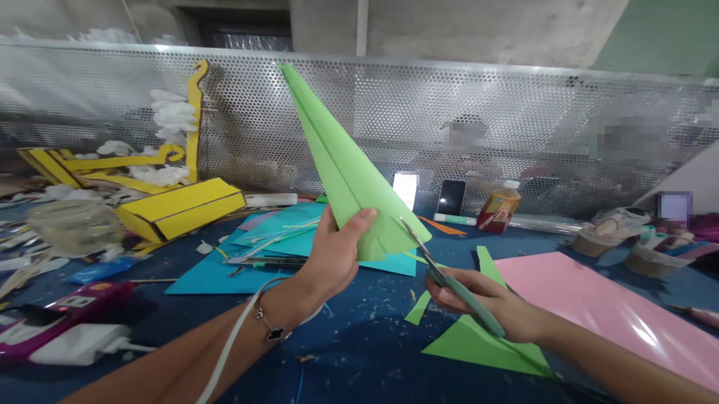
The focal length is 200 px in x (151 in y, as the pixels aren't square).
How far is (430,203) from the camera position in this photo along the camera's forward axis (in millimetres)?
629

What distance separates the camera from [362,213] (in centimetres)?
21.8

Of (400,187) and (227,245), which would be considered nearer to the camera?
(227,245)

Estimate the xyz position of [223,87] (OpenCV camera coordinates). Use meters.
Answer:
(-0.348, -0.396, 0.546)

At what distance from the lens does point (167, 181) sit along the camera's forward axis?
1.856ft

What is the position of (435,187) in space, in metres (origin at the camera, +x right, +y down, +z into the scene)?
(0.233, -0.062, 0.600)

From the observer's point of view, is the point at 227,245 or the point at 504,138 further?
the point at 504,138

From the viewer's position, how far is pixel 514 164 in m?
0.551

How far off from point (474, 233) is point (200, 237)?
0.650m

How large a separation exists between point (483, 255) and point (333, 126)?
0.434 m

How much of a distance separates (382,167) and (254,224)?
0.395 metres

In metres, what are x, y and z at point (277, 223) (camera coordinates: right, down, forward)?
(-0.195, 0.070, 0.520)

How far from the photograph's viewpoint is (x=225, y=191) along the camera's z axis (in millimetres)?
529

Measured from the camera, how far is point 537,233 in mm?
529

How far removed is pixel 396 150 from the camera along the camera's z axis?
57.7 centimetres

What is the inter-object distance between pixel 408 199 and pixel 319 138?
0.451 metres

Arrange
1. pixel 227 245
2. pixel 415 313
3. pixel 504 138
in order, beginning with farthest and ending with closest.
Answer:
pixel 504 138 → pixel 227 245 → pixel 415 313

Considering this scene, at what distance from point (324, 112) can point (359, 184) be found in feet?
0.400

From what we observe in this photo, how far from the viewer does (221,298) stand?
327mm

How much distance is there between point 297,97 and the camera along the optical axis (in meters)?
0.230

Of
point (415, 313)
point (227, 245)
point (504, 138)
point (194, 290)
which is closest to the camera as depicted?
point (415, 313)

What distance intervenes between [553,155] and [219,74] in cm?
93.4
